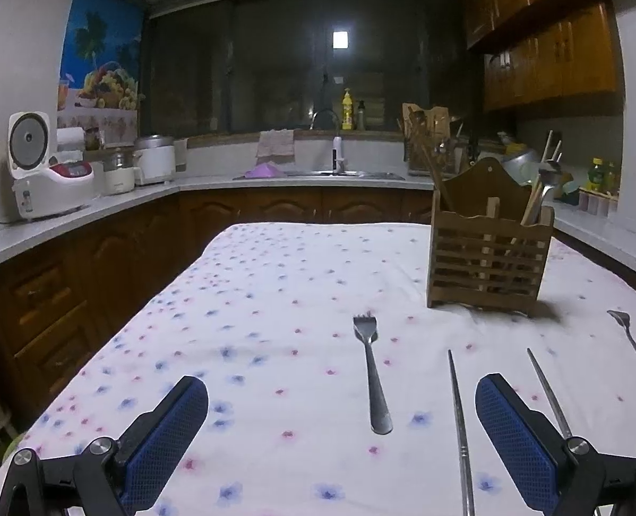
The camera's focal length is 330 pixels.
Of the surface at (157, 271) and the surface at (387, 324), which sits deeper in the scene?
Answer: The surface at (157, 271)
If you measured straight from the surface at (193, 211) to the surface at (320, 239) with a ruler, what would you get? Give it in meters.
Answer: 1.07m
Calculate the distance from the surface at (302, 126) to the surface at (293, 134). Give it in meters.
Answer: 0.17m
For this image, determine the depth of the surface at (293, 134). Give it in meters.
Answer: 1.88m
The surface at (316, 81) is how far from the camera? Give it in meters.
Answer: 1.92m
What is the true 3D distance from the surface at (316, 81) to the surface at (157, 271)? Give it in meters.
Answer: 1.51m
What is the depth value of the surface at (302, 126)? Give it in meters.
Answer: 2.00m
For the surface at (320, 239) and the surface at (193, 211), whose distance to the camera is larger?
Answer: The surface at (193, 211)
